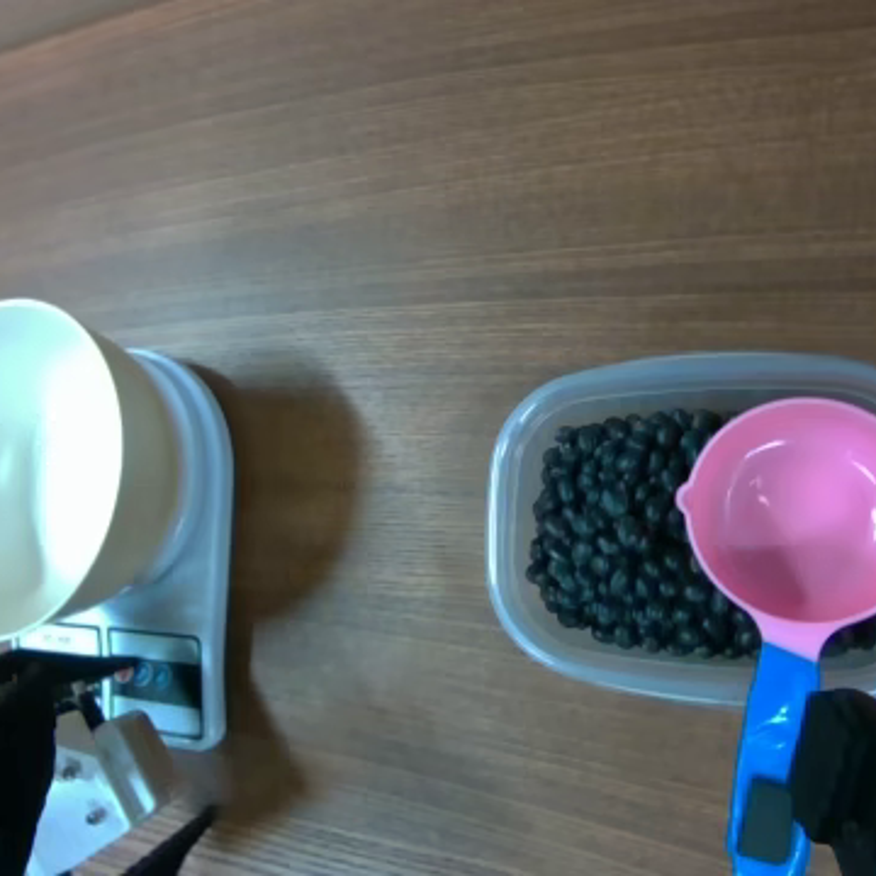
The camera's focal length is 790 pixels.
If the image is split into two equal columns numbered 0 and 1 from the right, which holds the bowl at column 723, row 380, column 0 or column 1?

column 0

On which side should I place a label so it stays clear of the blue handle, left or right?

left

